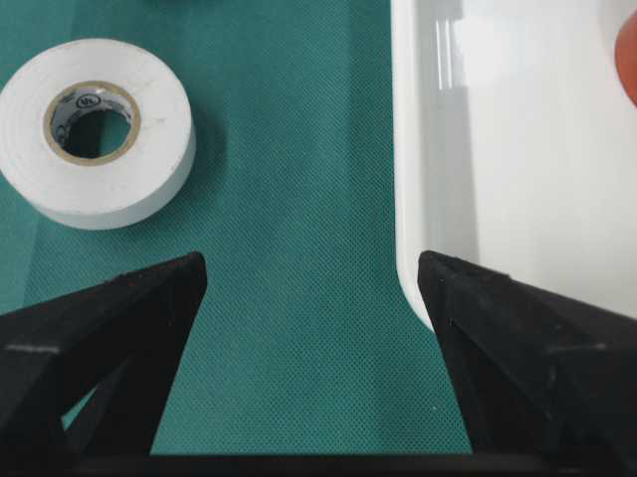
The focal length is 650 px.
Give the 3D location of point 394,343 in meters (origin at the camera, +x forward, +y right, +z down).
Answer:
(0.250, 0.031, 0.037)

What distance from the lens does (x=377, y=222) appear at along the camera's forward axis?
0.867 feet

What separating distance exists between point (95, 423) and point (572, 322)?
85mm

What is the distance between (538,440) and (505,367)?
0.020 meters

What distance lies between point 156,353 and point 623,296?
20.5cm

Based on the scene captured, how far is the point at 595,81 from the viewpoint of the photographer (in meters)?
0.291

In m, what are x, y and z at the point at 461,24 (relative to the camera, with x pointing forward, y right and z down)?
(0.295, 0.067, -0.102)

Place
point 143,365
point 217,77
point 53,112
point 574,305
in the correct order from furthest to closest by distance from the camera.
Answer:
1. point 217,77
2. point 53,112
3. point 143,365
4. point 574,305

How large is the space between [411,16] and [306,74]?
0.057 m

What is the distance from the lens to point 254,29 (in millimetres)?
288

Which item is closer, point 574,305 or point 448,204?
point 574,305

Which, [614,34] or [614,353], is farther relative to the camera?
[614,34]

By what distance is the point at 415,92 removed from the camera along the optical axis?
0.766 ft

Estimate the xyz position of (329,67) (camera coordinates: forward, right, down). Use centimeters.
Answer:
(28.5, 0.7, -8.0)

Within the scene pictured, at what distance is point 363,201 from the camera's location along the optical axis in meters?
0.267

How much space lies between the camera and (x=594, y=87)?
0.290 meters

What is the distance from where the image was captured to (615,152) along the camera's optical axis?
11.05 inches

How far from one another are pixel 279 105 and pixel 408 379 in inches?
4.96

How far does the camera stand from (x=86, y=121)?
0.880 ft

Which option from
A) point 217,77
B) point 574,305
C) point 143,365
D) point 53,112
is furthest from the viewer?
point 217,77

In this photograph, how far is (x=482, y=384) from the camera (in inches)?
4.88

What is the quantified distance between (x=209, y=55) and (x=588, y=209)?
175 millimetres

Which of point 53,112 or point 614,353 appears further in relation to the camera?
point 53,112
